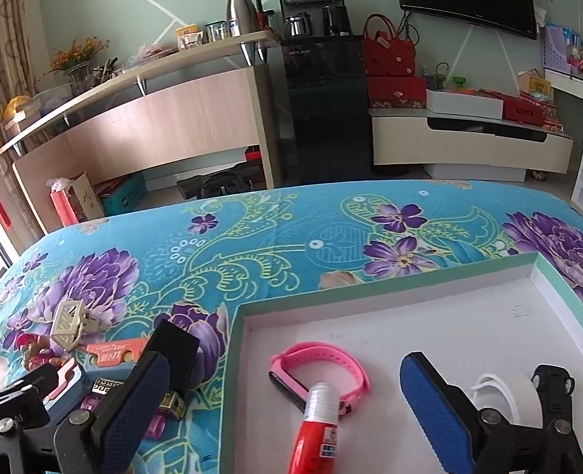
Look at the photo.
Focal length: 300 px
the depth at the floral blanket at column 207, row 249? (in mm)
roughly 335 millimetres
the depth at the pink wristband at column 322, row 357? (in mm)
roughly 197 millimetres
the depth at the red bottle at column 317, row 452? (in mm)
roughly 120 millimetres
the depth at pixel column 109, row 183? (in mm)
roughly 1464 millimetres
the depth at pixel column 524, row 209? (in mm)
roughly 318 millimetres
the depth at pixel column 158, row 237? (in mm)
roughly 378 millimetres
